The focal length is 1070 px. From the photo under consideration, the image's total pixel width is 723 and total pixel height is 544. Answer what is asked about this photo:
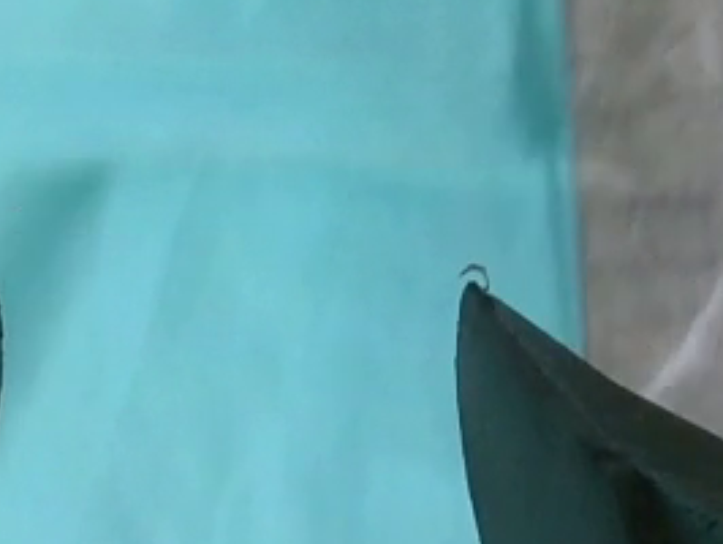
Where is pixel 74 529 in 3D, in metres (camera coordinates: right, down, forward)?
(-0.073, 0.065, 0.270)

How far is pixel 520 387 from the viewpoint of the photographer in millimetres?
116

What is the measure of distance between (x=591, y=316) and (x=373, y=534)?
0.073 m

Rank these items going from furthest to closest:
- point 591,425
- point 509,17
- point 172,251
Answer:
point 172,251 > point 509,17 > point 591,425

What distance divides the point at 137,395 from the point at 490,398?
0.149 m

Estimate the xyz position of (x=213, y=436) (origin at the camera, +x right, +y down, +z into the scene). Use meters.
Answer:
(-0.036, 0.039, 0.260)

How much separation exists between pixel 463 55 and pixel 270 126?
0.149ft

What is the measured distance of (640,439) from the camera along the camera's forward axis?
96 millimetres

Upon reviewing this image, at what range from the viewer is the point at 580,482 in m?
0.094

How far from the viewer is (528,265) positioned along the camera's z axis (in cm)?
24.0

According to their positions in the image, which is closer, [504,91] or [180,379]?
[504,91]

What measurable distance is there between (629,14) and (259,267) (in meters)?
0.098

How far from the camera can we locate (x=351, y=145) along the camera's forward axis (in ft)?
0.782

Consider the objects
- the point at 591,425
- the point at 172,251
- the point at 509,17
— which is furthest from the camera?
the point at 172,251

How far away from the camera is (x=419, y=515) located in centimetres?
25.8

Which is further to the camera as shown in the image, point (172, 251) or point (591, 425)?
point (172, 251)

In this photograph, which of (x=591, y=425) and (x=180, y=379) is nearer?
(x=591, y=425)

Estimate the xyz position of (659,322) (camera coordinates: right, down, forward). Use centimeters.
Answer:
(6.4, 1.0, 24.0)

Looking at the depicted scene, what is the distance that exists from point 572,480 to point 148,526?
19.2 centimetres

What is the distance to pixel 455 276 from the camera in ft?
0.797

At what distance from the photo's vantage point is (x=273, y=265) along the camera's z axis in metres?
0.248

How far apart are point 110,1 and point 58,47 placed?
0.66 inches

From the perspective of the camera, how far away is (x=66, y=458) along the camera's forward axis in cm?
26.6
